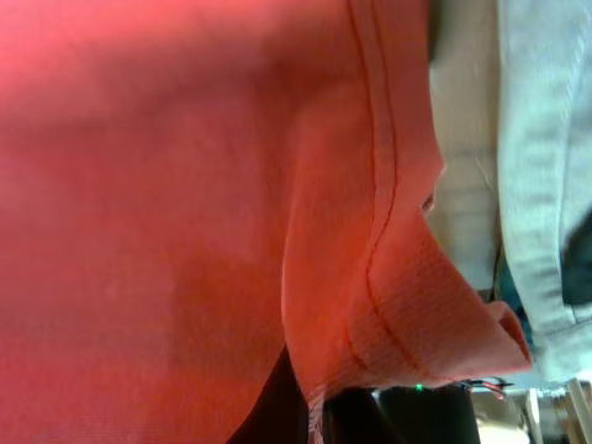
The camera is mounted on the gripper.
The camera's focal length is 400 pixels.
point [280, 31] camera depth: 12 cm
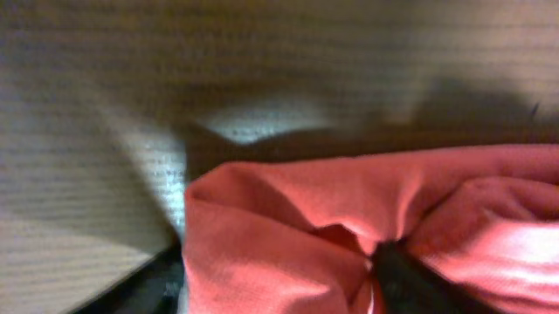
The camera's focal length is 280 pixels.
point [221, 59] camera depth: 7 cm
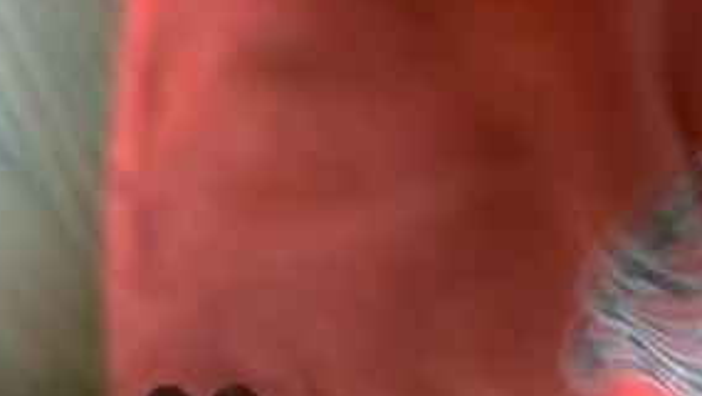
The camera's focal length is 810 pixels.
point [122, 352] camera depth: 22 cm
